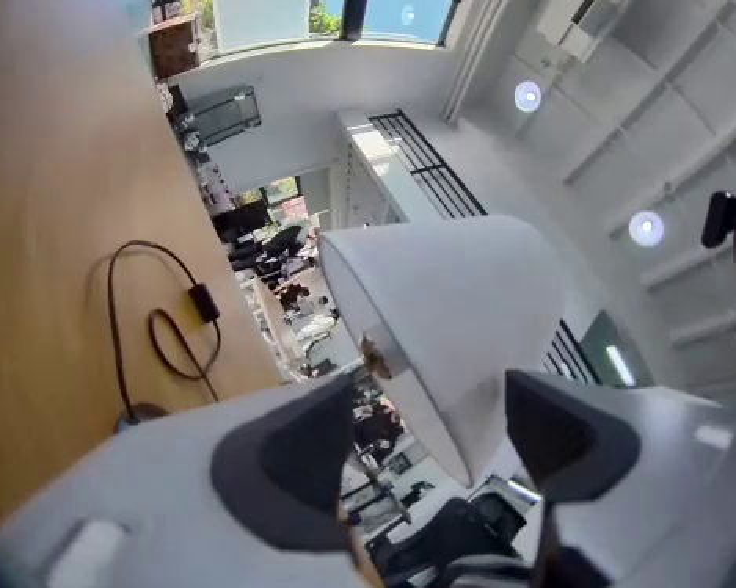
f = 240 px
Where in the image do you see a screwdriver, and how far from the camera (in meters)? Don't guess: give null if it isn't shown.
null

Give the pixel coordinates of the shade. Don't guess: give null if it isn't shown.
column 446, row 319

